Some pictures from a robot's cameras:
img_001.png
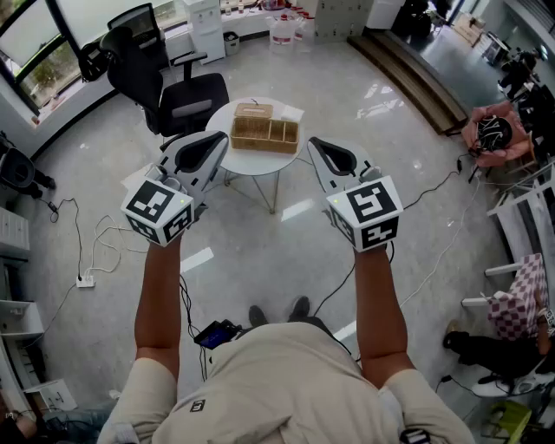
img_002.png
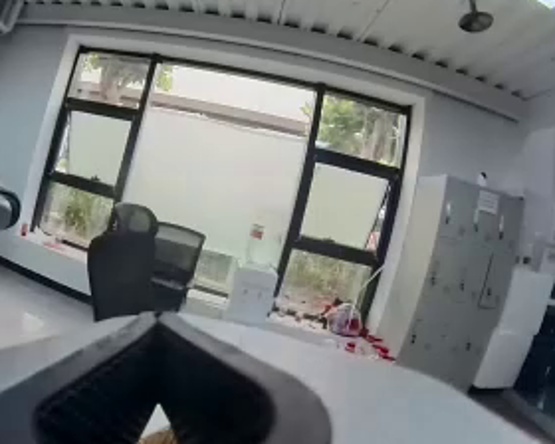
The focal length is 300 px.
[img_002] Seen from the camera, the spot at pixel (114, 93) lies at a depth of 2.64 m.
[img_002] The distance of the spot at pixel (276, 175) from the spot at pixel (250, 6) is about 1.56 m.
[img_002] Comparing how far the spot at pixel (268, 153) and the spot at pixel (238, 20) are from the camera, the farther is the spot at pixel (268, 153).
